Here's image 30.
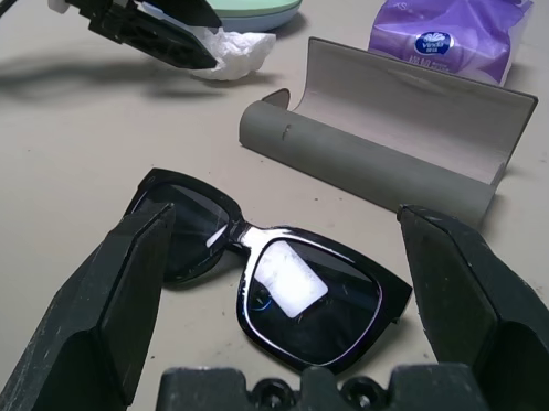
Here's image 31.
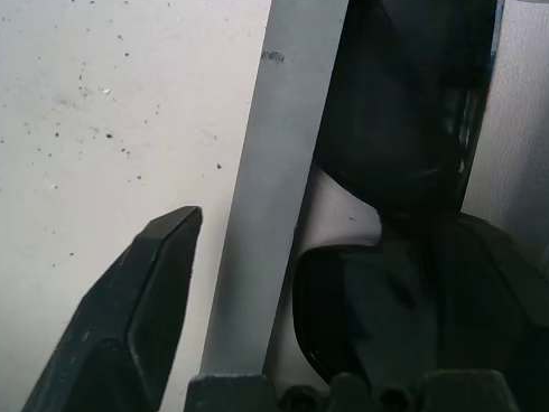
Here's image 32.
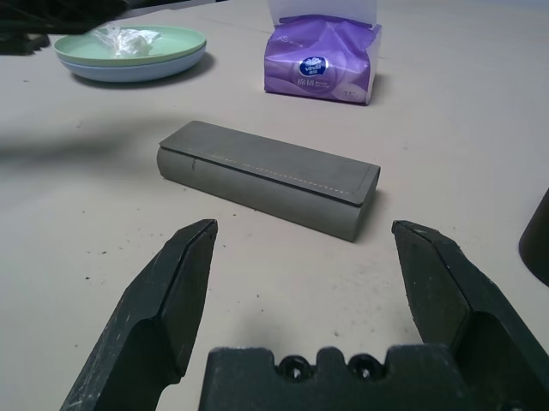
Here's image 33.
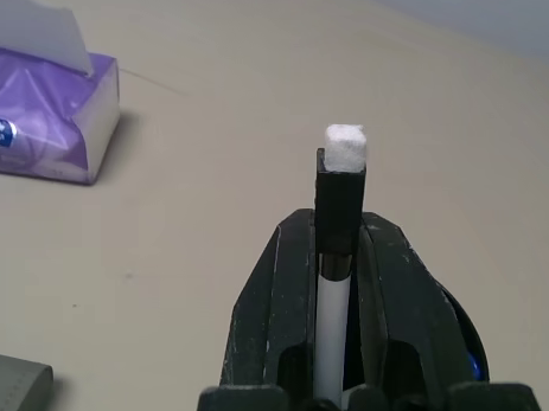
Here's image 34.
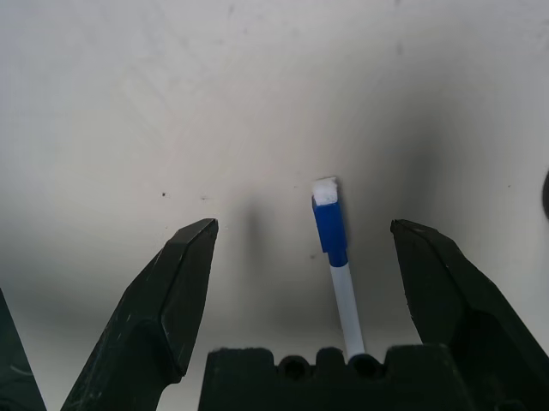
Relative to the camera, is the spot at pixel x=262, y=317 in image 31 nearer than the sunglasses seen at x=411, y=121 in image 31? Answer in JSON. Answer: {"estimate": false}
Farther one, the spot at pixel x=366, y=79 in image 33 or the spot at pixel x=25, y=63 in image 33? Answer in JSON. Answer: {"estimate": "spot at pixel x=366, y=79 in image 33"}
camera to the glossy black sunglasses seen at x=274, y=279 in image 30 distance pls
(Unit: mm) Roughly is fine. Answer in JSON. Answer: {"estimate_mm": 179}
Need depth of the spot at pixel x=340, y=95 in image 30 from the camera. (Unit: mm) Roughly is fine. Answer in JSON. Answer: {"estimate_mm": 313}
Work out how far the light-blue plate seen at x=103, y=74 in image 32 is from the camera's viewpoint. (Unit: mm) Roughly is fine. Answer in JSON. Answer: {"estimate_mm": 378}
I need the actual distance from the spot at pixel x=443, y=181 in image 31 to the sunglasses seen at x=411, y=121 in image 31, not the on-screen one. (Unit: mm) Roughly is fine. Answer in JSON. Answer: {"estimate_mm": 18}
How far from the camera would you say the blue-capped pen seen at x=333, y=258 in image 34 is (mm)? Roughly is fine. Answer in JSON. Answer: {"estimate_mm": 160}
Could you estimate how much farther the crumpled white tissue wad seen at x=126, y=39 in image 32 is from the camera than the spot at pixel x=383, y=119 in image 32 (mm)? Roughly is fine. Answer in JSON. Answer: {"estimate_mm": 67}
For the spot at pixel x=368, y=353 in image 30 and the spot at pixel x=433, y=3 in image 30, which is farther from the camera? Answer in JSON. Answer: {"estimate": "spot at pixel x=433, y=3 in image 30"}
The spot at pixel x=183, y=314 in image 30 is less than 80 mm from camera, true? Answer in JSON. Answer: {"estimate": false}
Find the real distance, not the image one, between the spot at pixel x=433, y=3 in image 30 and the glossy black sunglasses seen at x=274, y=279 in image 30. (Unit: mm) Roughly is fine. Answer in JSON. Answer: {"estimate_mm": 310}
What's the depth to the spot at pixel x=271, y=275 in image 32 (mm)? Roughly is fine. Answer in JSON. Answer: {"estimate_mm": 181}
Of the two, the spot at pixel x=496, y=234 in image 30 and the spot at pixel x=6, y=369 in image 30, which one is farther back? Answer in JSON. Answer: {"estimate": "spot at pixel x=496, y=234 in image 30"}
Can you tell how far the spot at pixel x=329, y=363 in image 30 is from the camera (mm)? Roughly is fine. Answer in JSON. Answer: {"estimate_mm": 161}
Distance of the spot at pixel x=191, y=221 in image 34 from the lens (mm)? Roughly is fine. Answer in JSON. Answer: {"estimate_mm": 162}
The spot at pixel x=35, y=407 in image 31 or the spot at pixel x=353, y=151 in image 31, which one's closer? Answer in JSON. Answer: {"estimate": "spot at pixel x=35, y=407 in image 31"}
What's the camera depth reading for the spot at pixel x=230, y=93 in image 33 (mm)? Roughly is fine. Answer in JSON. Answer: {"estimate_mm": 495}
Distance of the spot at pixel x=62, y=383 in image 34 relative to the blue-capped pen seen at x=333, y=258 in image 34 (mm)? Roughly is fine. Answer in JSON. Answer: {"estimate_mm": 206}
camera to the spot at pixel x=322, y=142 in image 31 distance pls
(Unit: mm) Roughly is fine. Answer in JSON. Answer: {"estimate_mm": 126}
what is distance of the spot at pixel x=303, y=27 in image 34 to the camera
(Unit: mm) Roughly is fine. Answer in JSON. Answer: {"estimate_mm": 124}
